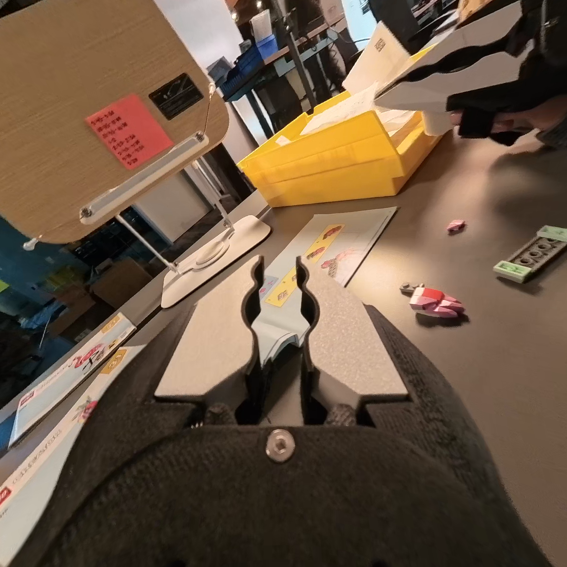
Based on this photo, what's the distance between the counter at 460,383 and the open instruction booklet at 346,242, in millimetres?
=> Close to 179mm.
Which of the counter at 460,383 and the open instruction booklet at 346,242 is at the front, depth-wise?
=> Pretty sure it's the counter.
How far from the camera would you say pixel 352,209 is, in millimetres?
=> Depth: 325mm.
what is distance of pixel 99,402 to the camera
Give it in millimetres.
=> The depth is 62mm.
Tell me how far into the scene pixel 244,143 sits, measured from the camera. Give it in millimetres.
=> It's roughly 4815mm from the lens.
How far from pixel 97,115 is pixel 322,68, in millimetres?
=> Straight line: 3034mm.
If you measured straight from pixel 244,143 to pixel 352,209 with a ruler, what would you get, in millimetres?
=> Best guess: 5327mm.
